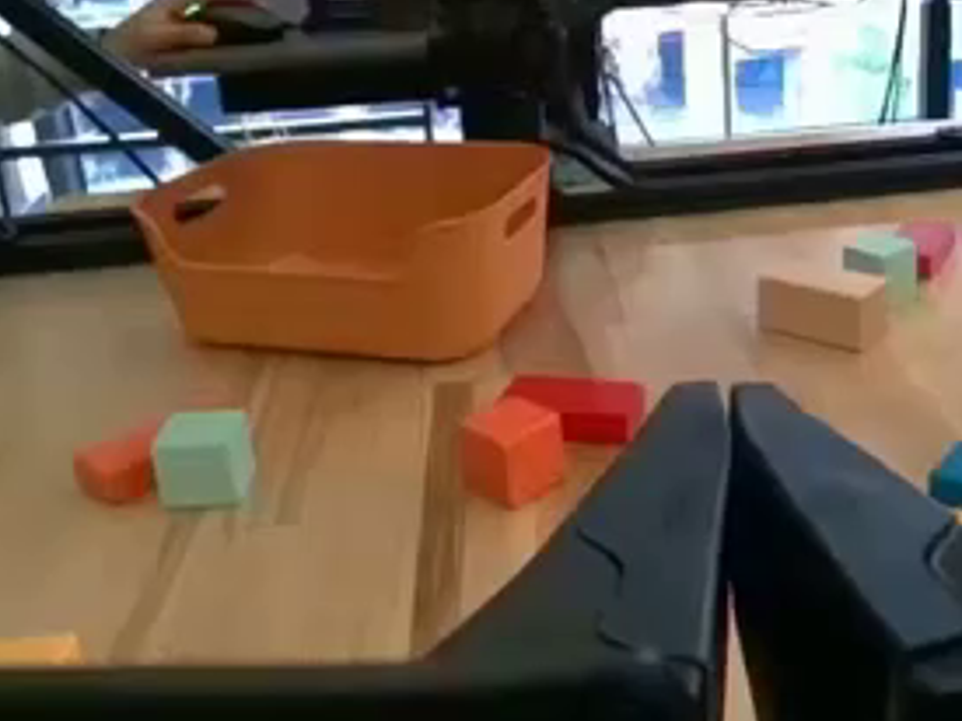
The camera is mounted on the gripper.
Which way should I slide the crop box to centre the teal block at column 204, row 453, left or right?
left

Moving your eyes downward from the top of the picture, which do you hit first: the tan cube at column 827, row 306 or the teal block at column 204, row 453?
the tan cube

If the teal block at column 204, row 453 were shoved to the right across the picture, would it head toward the edge or the middle?
the middle

Wiping the photo from its left edge toward its right edge, which gets reached sooner, the tan cube at column 827, row 306 or the red block at column 599, row 404?
the red block

